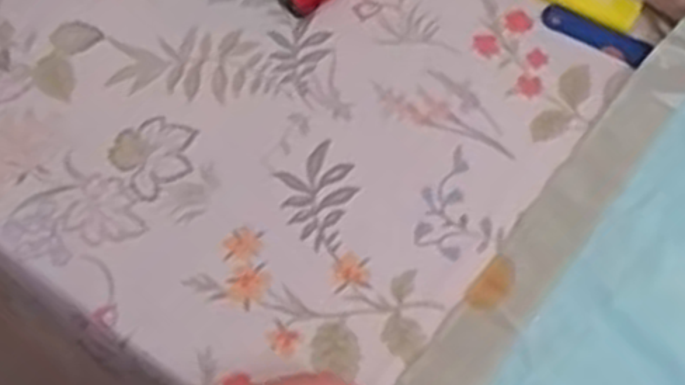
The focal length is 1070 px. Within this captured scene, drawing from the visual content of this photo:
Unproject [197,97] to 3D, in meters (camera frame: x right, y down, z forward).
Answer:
(-0.073, -0.048, 0.536)

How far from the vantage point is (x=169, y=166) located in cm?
52.1

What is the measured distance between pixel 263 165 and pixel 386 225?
0.067 metres

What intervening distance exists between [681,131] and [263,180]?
0.208 meters

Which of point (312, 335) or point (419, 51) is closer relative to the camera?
point (312, 335)

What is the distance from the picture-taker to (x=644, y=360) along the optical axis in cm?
48.9

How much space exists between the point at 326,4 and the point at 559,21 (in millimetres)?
123

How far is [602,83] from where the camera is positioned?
1.799ft

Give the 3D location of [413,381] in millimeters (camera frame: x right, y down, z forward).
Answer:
(31, 84, 480)

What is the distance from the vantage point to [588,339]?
0.491m

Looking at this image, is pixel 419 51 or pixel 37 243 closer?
pixel 37 243

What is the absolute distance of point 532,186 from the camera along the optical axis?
522 mm

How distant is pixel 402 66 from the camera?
1.794 feet

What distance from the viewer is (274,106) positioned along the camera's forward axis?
534 mm

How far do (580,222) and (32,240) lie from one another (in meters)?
0.259

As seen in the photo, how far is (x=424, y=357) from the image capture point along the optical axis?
0.484 metres

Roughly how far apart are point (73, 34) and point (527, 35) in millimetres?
235

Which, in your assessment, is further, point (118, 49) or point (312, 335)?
point (118, 49)

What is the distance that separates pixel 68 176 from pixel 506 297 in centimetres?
21.5

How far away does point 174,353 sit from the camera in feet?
1.585

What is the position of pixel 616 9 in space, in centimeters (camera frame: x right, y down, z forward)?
(14.5, -9.7, 56.4)
